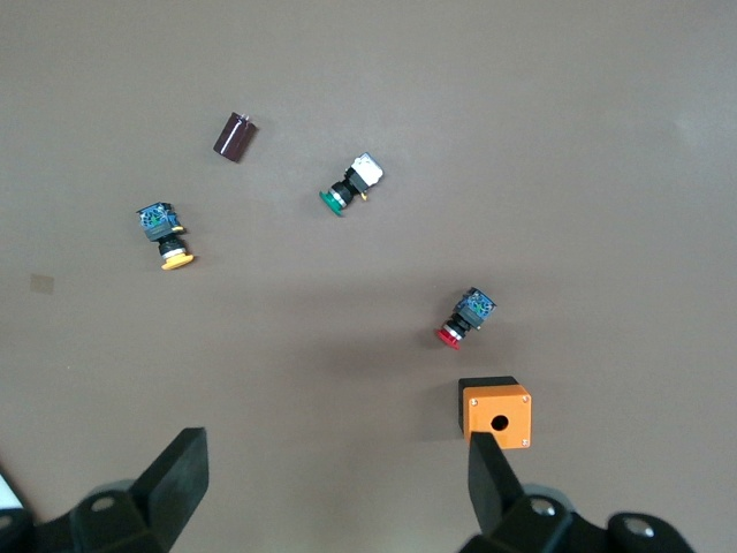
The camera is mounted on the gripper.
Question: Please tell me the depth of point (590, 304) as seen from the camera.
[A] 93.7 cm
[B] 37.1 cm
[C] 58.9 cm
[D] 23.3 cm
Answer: [C] 58.9 cm

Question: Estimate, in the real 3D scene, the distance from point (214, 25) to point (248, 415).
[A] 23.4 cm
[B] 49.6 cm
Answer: [B] 49.6 cm

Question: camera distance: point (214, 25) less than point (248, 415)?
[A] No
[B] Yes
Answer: [B] Yes

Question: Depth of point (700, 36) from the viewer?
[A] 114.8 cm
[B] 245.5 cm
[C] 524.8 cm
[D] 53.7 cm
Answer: [D] 53.7 cm

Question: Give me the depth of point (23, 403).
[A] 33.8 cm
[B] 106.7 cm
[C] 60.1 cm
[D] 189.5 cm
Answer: [C] 60.1 cm

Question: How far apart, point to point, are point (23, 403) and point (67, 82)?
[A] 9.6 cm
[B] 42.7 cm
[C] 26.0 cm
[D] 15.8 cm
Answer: [B] 42.7 cm

